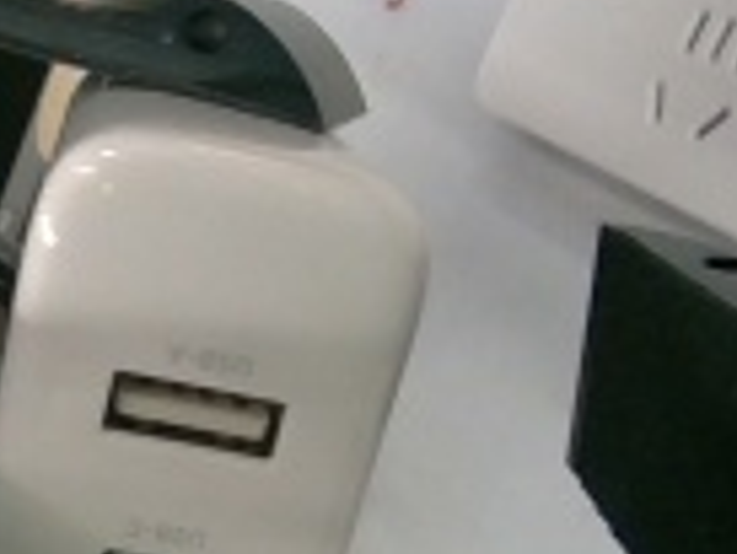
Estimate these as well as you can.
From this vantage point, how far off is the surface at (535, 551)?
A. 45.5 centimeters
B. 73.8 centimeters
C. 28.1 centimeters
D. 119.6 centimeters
C
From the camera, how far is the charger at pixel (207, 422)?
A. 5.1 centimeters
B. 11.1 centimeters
B
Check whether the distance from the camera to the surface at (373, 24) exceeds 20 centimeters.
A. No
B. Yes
B
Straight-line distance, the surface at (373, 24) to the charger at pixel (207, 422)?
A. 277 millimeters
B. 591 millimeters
A
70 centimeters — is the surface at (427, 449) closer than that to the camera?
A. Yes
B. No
A
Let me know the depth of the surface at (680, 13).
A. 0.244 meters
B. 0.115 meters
A
